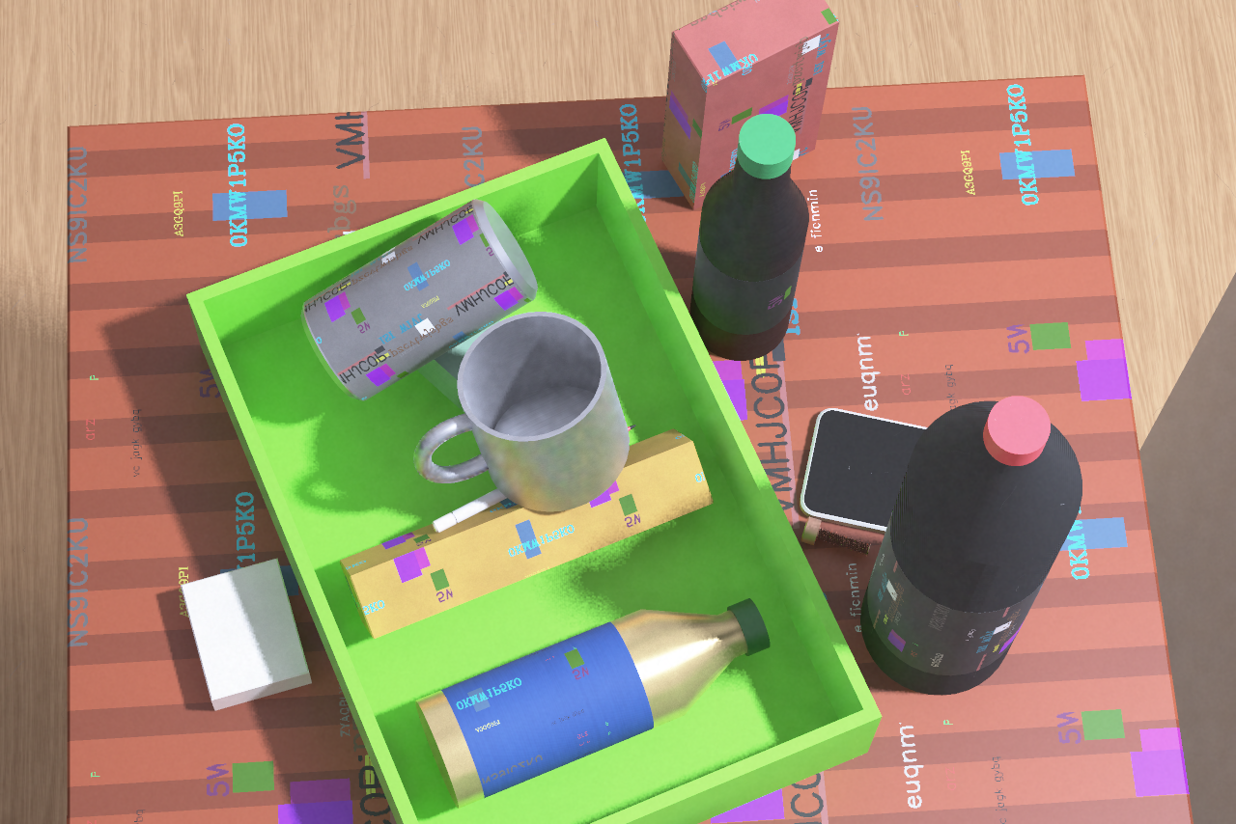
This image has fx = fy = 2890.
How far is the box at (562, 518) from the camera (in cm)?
163.5
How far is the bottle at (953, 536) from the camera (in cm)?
147.1
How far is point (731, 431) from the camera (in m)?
1.624
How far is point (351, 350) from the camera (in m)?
1.613
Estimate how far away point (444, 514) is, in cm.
167.7
